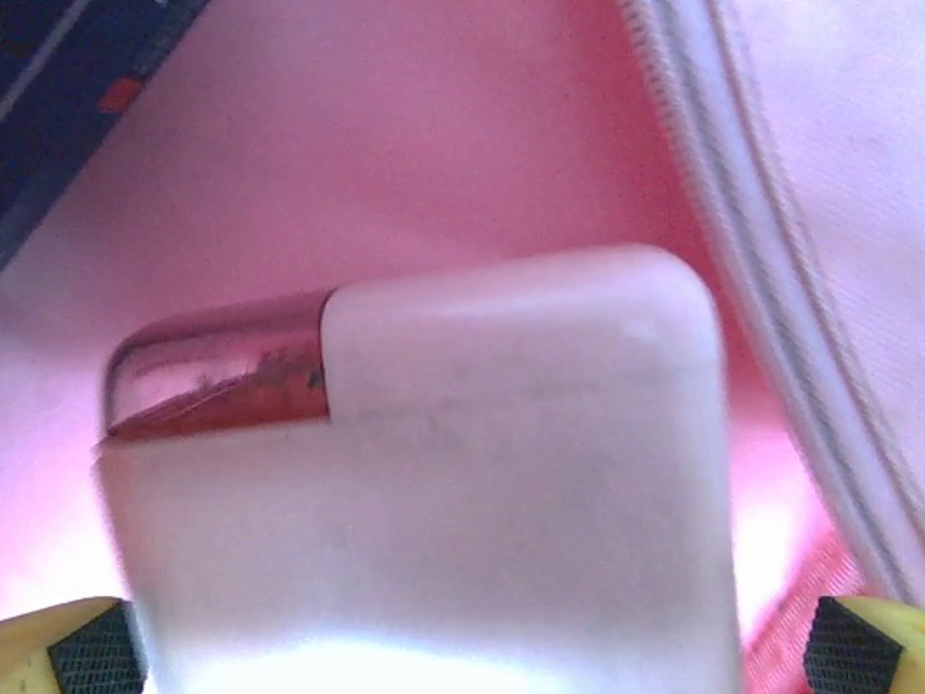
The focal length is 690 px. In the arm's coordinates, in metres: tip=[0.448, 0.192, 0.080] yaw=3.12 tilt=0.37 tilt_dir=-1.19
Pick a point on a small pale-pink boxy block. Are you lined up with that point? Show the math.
Small pale-pink boxy block: pixel (439, 506)
Going straight down, the gripper lands at: (477, 632)
Offset right in the picture ≈ -0.002 m
Offset up in the picture ≈ 0.021 m
Picture right, in the arm's axes = (cos(yaw), sin(yaw)) = (cos(3.12), sin(3.12)) = (-1.000, 0.022)
Picture up, in the arm's axes = (-sin(yaw), cos(yaw)) = (-0.022, -1.000)
Move = offset right · picture right + offset up · picture up = -0.002 · (-1.000, 0.022) + 0.021 · (-0.022, -1.000) = (0.002, -0.021) m
New position = tip + move = (0.448, 0.192) + (0.002, -0.021) = (0.450, 0.171) m
Distance to move = √(0.002² + (-0.021)²) = 0.021 m
Lined up (within 0.02 m)? 0.021 ≥ 0.02, so no
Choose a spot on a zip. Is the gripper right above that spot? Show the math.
Zip: pixel (735, 163)
Going straight down, the gripper lands at: (477, 632)
Offset right in the picture ≈ 0.035 m
Offset up in the picture ≈ 0.065 m
Picture right, in the arm's axes = (cos(yaw), sin(yaw)) = (cos(3.12), sin(3.12)) = (-1.000, 0.022)
Picture up, in the arm's axes = (-sin(yaw), cos(yaw)) = (-0.022, -1.000)
Move = offset right · picture right + offset up · picture up = 0.035 · (-1.000, 0.022) + 0.065 · (-0.022, -1.000) = (-0.036, -0.064) m
New position = tip + move = (0.448, 0.192) + (-0.036, -0.064) = (0.412, 0.128) m
Distance to move = √((-0.036)² + (-0.064)²) = 0.073 m
Lined up (within 0.02 m)? 0.073 ≥ 0.02, so no
